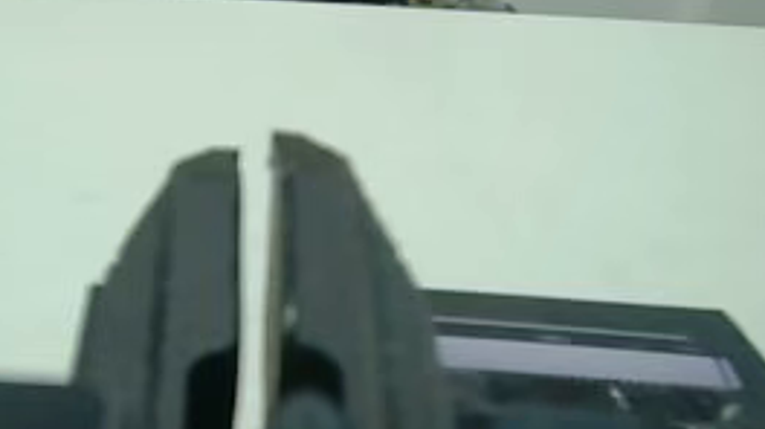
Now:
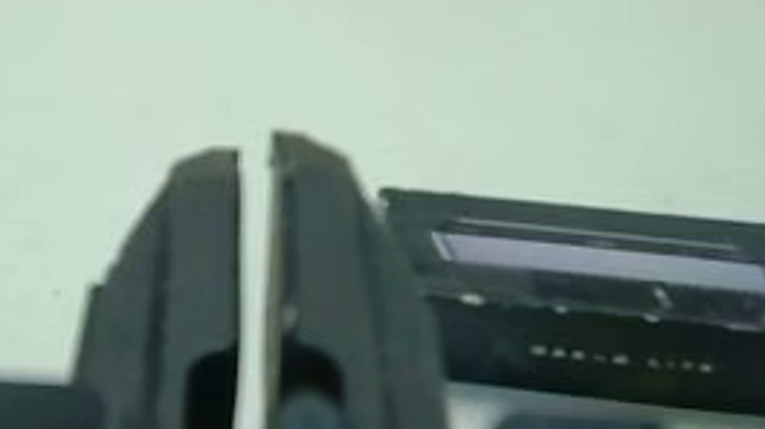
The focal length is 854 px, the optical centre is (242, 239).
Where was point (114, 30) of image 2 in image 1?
[57, 106]
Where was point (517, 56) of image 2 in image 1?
[462, 125]
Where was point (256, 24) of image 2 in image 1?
[202, 96]
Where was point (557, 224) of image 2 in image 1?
[510, 319]
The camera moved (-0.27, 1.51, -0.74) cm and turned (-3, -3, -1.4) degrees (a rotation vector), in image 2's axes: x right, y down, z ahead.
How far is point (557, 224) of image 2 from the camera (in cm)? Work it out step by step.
Same point in image 1: (510, 319)
Lens distortion: small
Corrected for the turn = (510, 319) rotated by (3, 3, 1.4) degrees = (557, 282)
Disparity in y = 282 - 224 = 58 px
Pixels from centre = 282 - 239 = 43 px
Depth = (focal length * move down - pixels from centre * move ahead) / disparity = (854 * 1.51 - 43 * (-0.74)) / 58 = (1289.54 - (-31.82)) / 58 = 1321.36 / 58 = 22.8 cm
